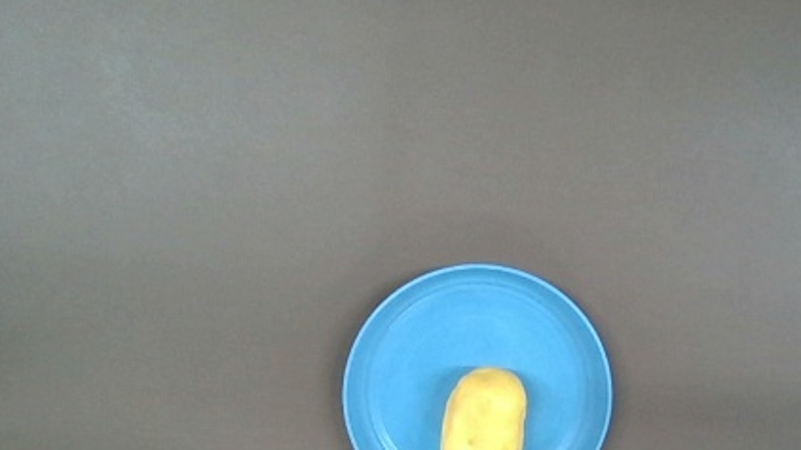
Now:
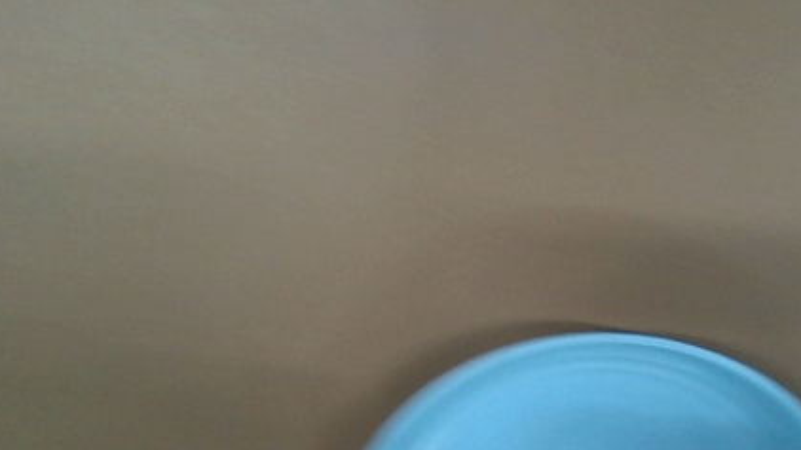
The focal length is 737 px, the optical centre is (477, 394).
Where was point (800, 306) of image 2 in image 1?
[567, 255]
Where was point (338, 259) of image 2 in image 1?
[342, 237]
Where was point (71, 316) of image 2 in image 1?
[198, 271]
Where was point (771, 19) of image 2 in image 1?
[539, 124]
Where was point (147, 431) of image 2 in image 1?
[235, 335]
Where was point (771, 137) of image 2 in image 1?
[545, 176]
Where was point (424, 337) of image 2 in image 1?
[385, 276]
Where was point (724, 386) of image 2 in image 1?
[533, 294]
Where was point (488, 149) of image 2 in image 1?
[415, 183]
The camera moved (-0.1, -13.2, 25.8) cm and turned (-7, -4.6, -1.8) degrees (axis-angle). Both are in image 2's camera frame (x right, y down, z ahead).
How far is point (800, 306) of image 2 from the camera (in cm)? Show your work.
In image 1: (567, 255)
Lens distortion: small
Without the rotation = (567, 255) rotated by (7, 4.6, 1.8) degrees = (638, 160)
Shift in x = 638 - 800 = -162 px
Pixels from centre = 638 - 477 = 161 px
Depth = (focal length * move right - pixels from centre * move ahead) / shift = (737 * (-0.1) - 161 * 25.8) / (-162) = (-73.7 - 4153.8) / (-162) = -4227.5 / (-162) = 26.1 cm
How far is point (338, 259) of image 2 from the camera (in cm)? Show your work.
In image 1: (342, 237)
Lens distortion: small
Without the rotation = (342, 237) rotated by (7, 4.6, 1.8) degrees = (405, 139)
Shift in y = 139 - 259 = -120 px
Pixels from centre = 139 - 394 = -255 px
Depth = (focal length * move down - pixels from centre * move ahead) / shift = (737 * (-13.2) - (-255) * 25.8) / (-120) = (-9728.4 - (-6579)) / (-120) = -3149.4 / (-120) = 26.2 cm
